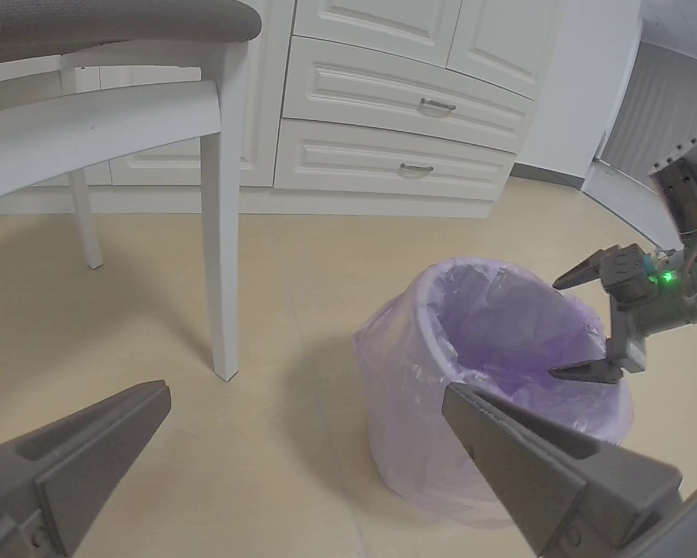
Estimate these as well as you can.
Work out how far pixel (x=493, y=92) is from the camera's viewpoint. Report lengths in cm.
Approx. 72.8 cm
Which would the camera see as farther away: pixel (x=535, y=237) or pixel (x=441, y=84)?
Pixel (x=535, y=237)
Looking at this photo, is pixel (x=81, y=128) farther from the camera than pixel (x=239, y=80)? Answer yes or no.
No
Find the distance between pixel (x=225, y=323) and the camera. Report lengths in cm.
Approx. 33.4 cm
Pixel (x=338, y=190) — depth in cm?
Approx. 79.7 cm
